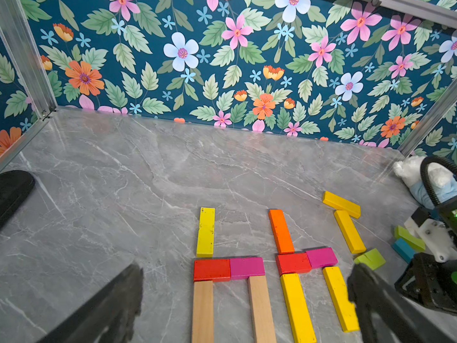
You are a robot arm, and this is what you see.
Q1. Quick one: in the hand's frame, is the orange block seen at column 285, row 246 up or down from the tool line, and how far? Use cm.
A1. 25.1 centimetres down

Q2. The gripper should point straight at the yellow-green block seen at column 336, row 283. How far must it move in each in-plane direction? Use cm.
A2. 15.4 centimetres right, 28.3 centimetres down

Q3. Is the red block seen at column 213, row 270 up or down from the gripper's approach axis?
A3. Down

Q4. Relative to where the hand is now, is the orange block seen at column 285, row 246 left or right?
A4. Right

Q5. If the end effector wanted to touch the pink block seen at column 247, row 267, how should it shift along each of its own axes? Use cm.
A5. 0.6 centimetres left, 24.5 centimetres down, 18.3 centimetres forward

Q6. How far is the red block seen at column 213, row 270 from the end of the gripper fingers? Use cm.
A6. 29.6 centimetres

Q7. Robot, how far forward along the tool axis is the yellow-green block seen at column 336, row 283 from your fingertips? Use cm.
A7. 18.1 centimetres

